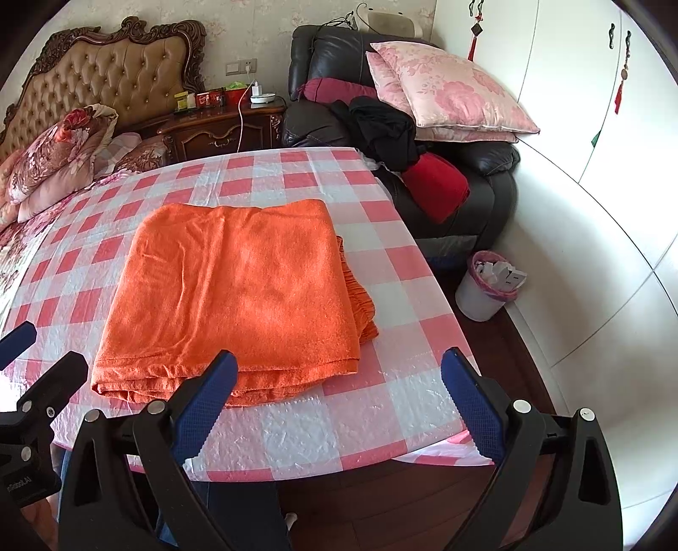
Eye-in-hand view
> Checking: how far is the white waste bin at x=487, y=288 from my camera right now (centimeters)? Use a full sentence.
The camera is separated from the white waste bin at x=487, y=288 by 84.3 cm.
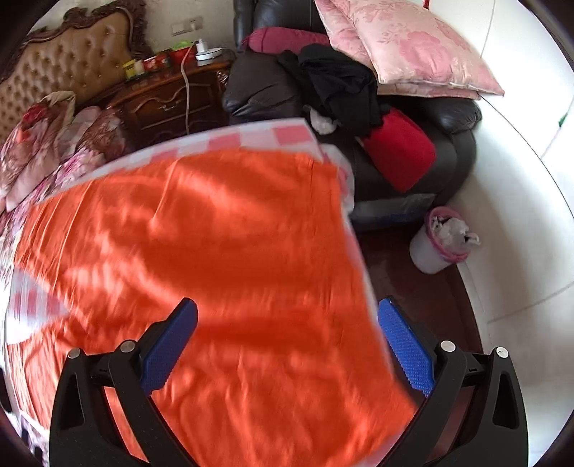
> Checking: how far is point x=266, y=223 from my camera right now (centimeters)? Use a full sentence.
The camera is separated from point x=266, y=223 by 23.1 cm.
